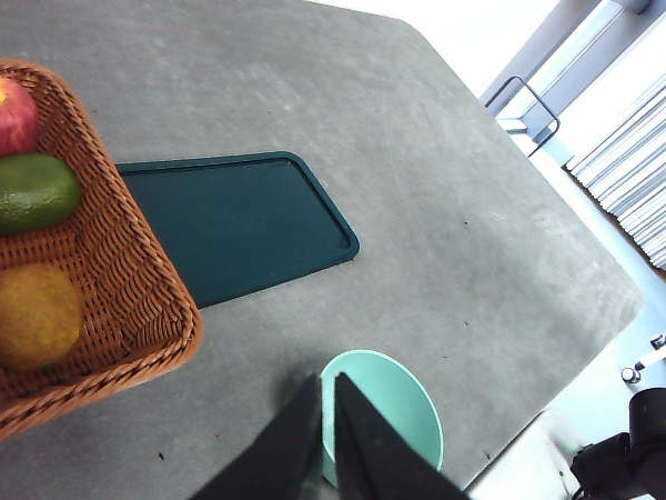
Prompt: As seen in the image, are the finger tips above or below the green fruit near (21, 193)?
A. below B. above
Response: A

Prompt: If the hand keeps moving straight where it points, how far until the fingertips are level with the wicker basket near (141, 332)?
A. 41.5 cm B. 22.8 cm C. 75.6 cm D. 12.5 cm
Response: B

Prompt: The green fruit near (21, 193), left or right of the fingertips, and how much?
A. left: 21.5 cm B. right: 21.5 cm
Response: A

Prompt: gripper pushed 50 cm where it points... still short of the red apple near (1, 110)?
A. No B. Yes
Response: A

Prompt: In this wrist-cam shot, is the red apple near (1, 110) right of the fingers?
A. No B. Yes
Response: A

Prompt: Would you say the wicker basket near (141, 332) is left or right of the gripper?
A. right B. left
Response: B

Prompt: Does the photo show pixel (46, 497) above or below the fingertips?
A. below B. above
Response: A

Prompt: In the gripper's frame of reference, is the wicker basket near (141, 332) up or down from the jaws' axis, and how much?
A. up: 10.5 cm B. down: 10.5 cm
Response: B

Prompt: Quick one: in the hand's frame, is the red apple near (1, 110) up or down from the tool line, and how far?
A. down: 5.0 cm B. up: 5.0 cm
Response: B

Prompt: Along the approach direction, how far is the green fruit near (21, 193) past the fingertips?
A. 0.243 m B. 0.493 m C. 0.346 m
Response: A

